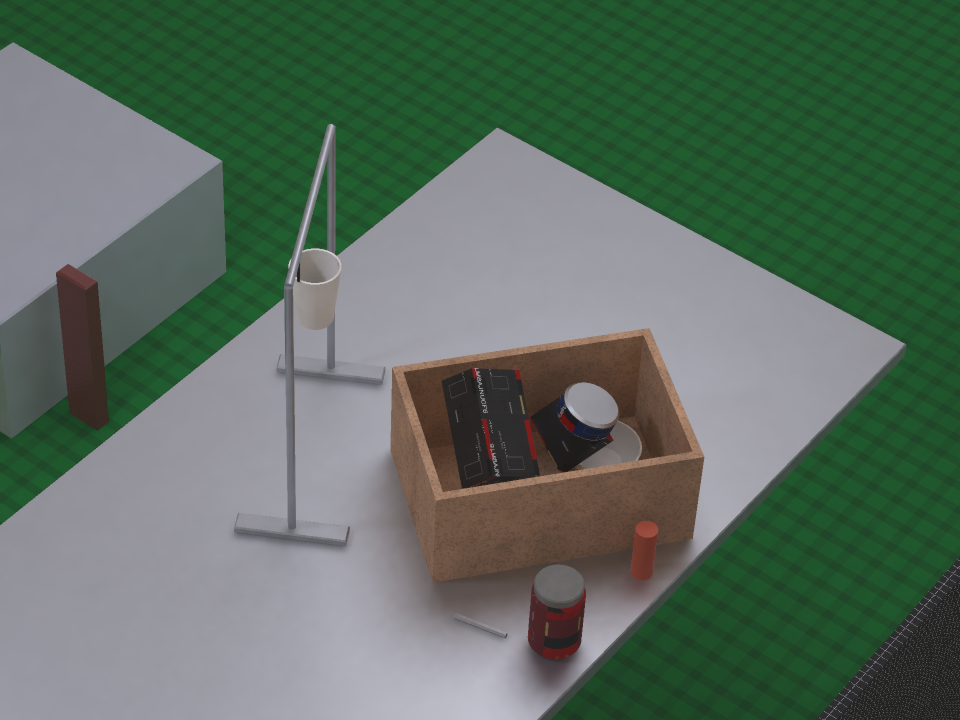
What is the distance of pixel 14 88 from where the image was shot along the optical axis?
533.1cm

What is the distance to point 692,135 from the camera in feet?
18.961

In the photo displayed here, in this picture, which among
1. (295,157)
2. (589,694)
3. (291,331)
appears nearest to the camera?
(291,331)

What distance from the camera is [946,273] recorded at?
5500 mm

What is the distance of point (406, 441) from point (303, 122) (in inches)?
82.15

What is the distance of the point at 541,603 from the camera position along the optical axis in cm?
359.5

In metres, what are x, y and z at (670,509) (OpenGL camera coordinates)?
(0.266, -0.209, -3.770)

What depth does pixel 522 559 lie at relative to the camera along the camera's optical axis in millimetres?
3765

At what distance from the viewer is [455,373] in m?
3.831

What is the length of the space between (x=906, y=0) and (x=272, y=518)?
2.858 meters

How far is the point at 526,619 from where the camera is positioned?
371.1cm

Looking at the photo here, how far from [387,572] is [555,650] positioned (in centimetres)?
27.7

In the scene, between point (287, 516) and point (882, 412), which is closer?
point (287, 516)

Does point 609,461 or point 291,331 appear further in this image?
point 609,461

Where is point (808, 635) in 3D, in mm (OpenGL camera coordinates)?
(585, -491, -4807)

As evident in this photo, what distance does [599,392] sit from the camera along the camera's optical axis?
3824mm

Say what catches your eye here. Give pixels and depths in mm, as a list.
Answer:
- cylinder (644, 550): 3725 mm
- box (490, 426): 3684 mm

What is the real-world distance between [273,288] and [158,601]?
1748 mm
